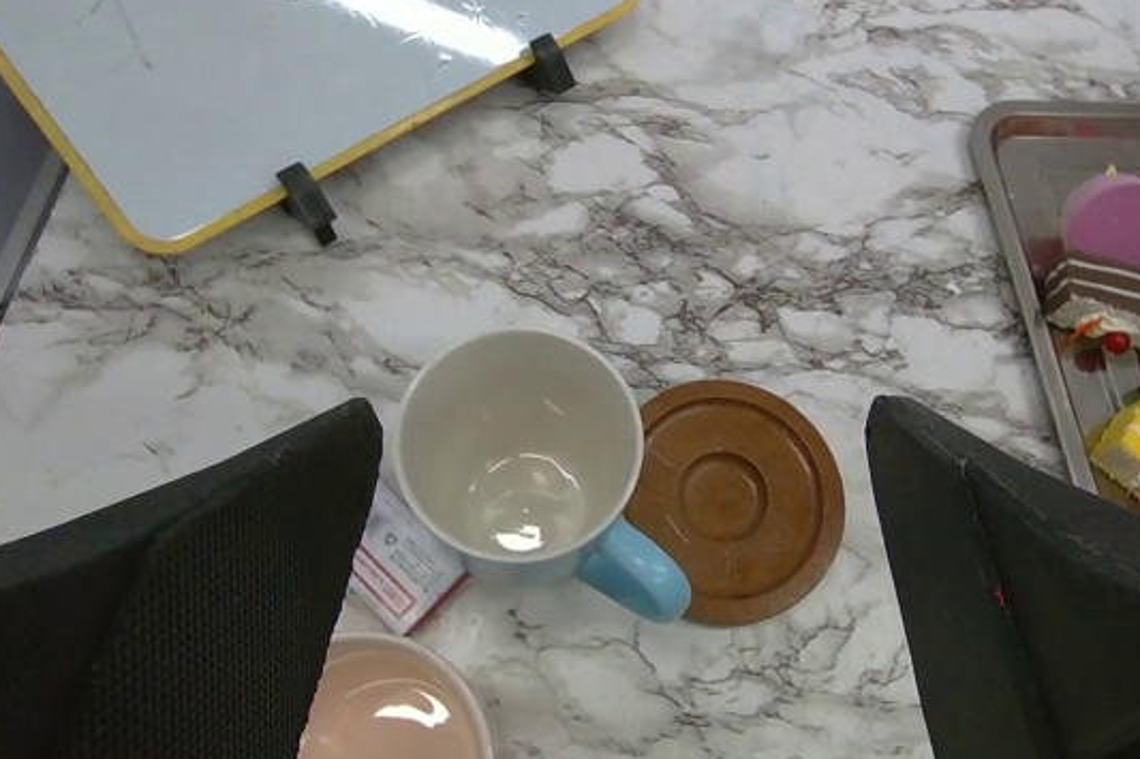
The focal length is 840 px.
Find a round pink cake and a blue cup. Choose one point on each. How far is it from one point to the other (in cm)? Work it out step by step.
Round pink cake: at (1119, 217), depth ≈ 43.4 cm
Blue cup: at (516, 450), depth ≈ 36.8 cm
Difference in the image plane ≈ 32.1 cm
Depth difference = 43.4 − 36.8 = 6.6 cm
Distance = √(difference in the image plane² + depth difference²) = √(32.1² + 6.6²) = 32.8 cm
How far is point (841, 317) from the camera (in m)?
0.432
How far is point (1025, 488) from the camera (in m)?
0.097
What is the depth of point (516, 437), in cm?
35.9
